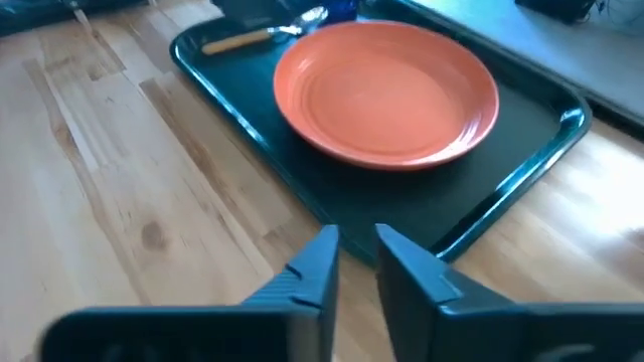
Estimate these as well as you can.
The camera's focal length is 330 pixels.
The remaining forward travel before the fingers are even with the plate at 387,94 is 31.9 cm.
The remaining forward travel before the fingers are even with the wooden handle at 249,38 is 41.7 cm.
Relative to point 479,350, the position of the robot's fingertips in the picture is higher.
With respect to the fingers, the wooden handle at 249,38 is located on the left.
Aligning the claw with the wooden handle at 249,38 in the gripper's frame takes 12.6 cm left and 8.5 cm up.
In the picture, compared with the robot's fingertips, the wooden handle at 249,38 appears higher.
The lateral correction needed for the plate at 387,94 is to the right.
